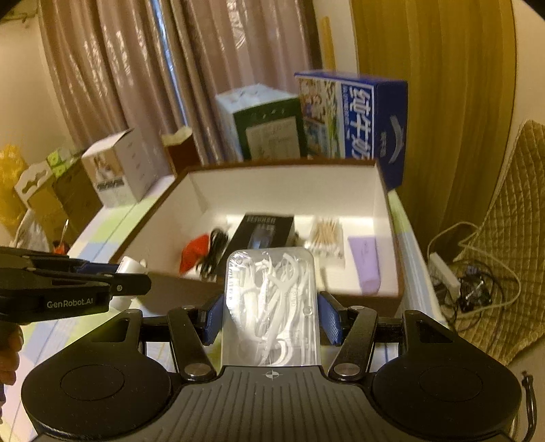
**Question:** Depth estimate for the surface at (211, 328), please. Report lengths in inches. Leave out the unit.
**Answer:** 4.1

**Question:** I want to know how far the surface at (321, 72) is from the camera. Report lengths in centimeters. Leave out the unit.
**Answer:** 48.4

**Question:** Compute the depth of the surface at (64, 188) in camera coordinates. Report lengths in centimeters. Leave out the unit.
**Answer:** 94.4

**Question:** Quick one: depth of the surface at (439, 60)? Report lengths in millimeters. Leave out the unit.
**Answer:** 397

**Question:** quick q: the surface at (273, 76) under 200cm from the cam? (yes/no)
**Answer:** Yes

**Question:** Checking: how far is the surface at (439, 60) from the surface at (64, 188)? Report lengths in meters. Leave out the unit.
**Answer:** 1.546

